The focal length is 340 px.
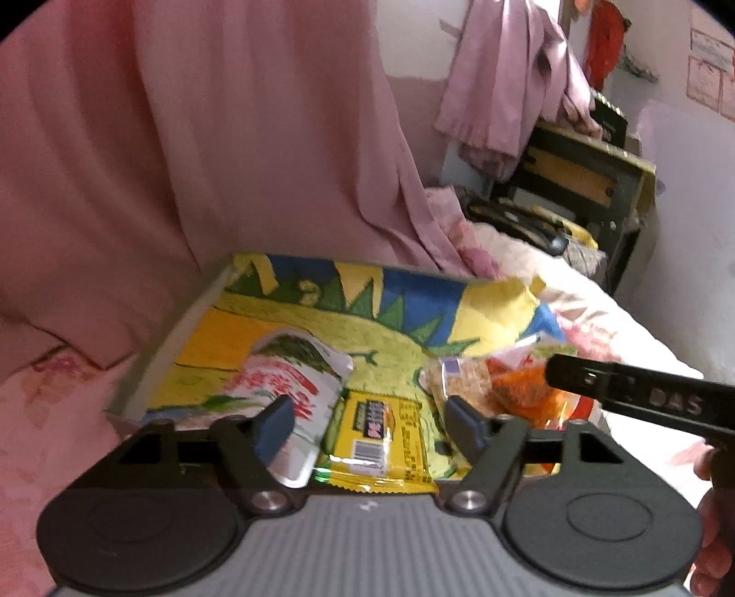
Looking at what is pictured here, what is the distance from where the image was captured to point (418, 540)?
0.05m

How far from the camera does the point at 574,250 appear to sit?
1.550 feet

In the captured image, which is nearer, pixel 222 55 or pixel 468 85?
pixel 222 55

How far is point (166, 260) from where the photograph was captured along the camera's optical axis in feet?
1.09

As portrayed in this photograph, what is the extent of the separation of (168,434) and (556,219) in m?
0.64

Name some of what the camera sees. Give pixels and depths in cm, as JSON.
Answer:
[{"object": "yellow packet", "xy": [381, 441], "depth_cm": 18.0}, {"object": "pink curtain", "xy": [184, 138], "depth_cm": 26.7}, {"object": "shallow grey tray", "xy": [152, 363], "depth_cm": 22.4}]

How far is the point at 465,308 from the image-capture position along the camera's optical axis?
0.38m

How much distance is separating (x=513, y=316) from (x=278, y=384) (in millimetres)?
276

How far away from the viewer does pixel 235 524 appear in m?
0.05

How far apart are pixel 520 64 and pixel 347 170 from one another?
497 mm

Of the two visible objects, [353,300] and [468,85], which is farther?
[468,85]

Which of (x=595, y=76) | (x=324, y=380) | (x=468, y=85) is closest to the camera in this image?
(x=324, y=380)

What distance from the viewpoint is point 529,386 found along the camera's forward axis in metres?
0.21

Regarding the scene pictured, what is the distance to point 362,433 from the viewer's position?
18.6 cm

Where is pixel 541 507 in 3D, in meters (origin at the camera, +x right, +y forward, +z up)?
(0.033, 0.052, -0.036)

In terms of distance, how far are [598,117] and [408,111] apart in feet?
1.75

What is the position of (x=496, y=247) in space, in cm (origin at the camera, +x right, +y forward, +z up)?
(17.5, 44.5, 9.7)

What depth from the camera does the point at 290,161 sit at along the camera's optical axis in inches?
14.80
